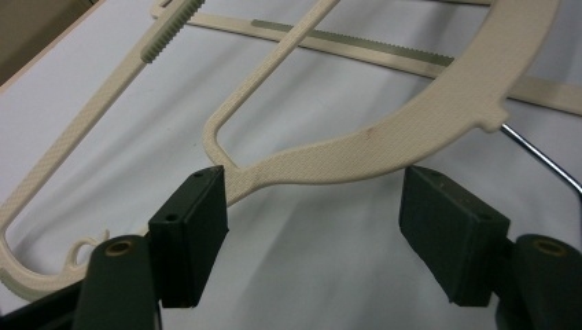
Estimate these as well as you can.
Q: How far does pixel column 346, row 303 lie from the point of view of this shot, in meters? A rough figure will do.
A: 0.11 meters.
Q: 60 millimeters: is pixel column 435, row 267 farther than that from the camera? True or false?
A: True.
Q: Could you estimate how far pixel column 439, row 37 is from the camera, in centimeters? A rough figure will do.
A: 15 centimeters.
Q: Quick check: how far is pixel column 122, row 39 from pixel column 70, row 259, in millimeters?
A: 203 millimeters.
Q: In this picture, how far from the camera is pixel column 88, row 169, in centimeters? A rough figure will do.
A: 19 centimeters.
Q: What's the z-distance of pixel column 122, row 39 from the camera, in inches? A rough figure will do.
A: 10 inches.
